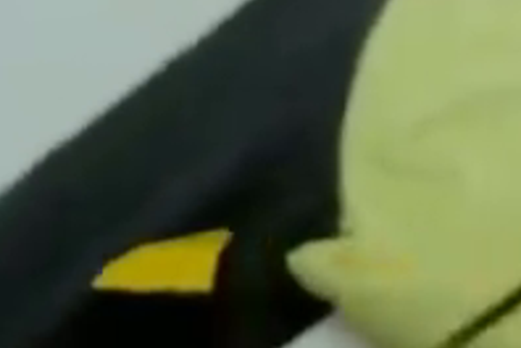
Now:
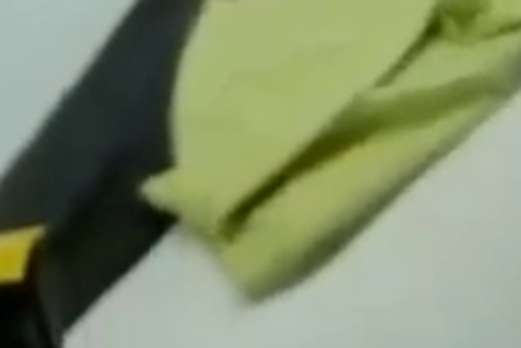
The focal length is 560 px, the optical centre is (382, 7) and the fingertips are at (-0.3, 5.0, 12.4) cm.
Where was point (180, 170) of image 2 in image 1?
[357, 238]
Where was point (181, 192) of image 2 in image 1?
[363, 280]
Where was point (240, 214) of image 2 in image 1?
[472, 331]
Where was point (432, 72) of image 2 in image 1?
out of view
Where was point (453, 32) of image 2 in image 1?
out of view
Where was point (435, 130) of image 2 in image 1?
out of view
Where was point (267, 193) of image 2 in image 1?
[509, 306]
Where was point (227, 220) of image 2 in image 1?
[455, 336]
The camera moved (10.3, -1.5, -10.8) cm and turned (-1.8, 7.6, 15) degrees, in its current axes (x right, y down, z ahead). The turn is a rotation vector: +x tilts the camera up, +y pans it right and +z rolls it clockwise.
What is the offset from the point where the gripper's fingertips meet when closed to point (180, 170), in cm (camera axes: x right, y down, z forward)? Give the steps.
In image 1: (357, 238)
Lens distortion: too large to triangulate
Depth ~ 29.1 cm
Right of the camera ~ -11.4 cm
Down from the camera ~ 9.1 cm
Offset = (right, down, depth) - fingertips = (-11.4, 9.1, 29.1) - (-0.3, 5.0, 12.4) = (-11.1, 4.1, 16.7) cm
If I closed now, would that point be between the fingertips? no
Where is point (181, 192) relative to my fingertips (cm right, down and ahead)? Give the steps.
In image 1: (363, 280)
Lens distortion: too large to triangulate
Depth ~ 27.2 cm
Right of the camera ~ -10.7 cm
Down from the camera ~ 9.8 cm
Offset = (right, down, depth) - fingertips = (-10.7, 9.8, 27.2) - (-0.3, 5.0, 12.4) = (-10.4, 4.8, 14.8) cm
If I closed now, would that point be between the fingertips? no
